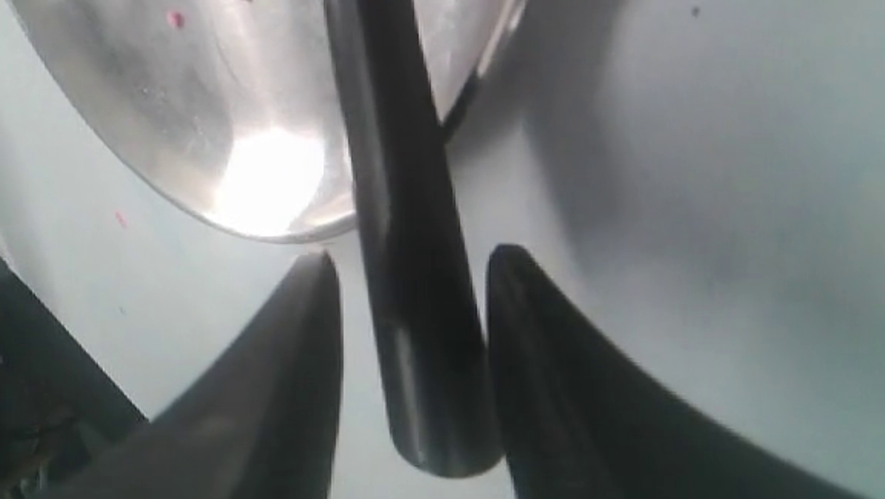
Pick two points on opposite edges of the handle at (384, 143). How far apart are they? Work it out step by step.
Physical span ≈ 1.4 cm
Edge pixels: (350, 150), (441, 134)
Span in the image = √((441 − 350)² + (150 − 134)²) = 92 px
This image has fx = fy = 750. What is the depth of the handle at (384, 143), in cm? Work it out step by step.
Distance = focal length × physical span / span in the image = 750 × 1.4 / 92 = 11.4 cm
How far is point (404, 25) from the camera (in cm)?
11.1
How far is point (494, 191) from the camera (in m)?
0.152
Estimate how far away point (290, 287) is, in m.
0.103
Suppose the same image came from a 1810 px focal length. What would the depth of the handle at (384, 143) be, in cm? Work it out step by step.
Distance = focal length × physical span / span in the image = 1810 × 1.4 / 92 = 27.5 cm
